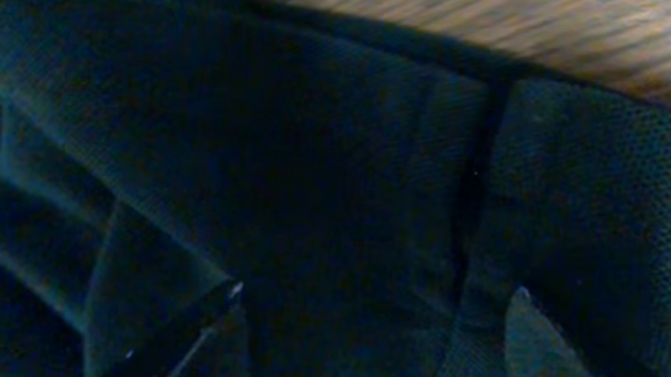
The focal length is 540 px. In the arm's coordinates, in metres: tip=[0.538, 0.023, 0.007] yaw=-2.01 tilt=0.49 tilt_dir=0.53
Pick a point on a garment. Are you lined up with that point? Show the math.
Garment: pixel (504, 238)
Going straight down, the gripper lands at: (389, 297)
Offset right in the image ≈ 0.021 m
Offset up in the image ≈ 0.015 m
Image right, in the arm's axes = (cos(yaw), sin(yaw)) = (cos(-2.01), sin(-2.01)) = (-0.425, -0.905)
Image up, in the arm's axes = (-sin(yaw), cos(yaw)) = (0.905, -0.425)
Move = offset right × image right + offset up × image up = 0.021 × (-0.425, -0.905) + 0.015 × (0.905, -0.425) = (0.005, -0.025) m
Target = tip + move = (0.538, 0.023) + (0.005, -0.025) = (0.543, -0.002) m
Length of the move = √(0.005² + (-0.025)²) = 0.025 m
Lined up (within 0.02 m)? 0.025 ≥ 0.02, so no
